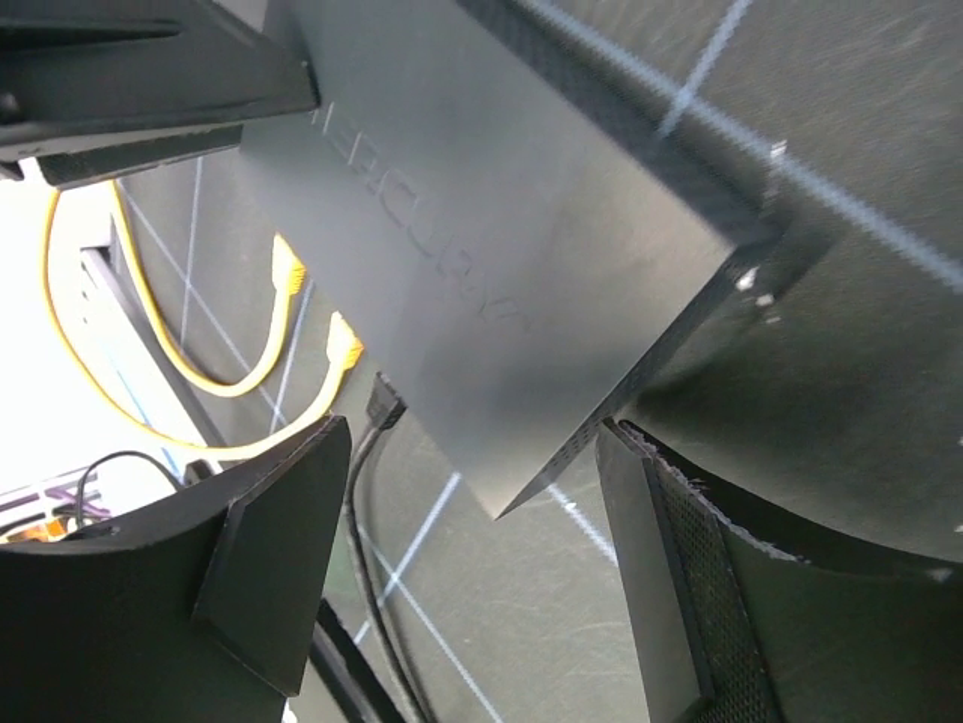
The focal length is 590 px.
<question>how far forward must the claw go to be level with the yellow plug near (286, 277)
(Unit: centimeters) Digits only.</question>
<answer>9.5</answer>
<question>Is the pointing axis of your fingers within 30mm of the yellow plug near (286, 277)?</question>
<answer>nope</answer>
